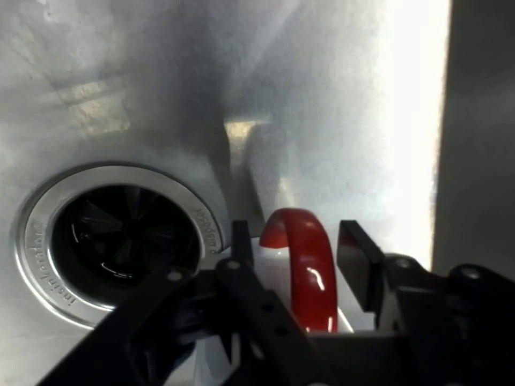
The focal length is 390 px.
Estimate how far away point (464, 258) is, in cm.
24.6
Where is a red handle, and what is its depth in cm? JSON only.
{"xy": [293, 229], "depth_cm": 16.9}
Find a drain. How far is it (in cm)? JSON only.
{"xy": [118, 224], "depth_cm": 25.2}
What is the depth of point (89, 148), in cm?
19.9
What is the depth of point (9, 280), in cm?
23.0
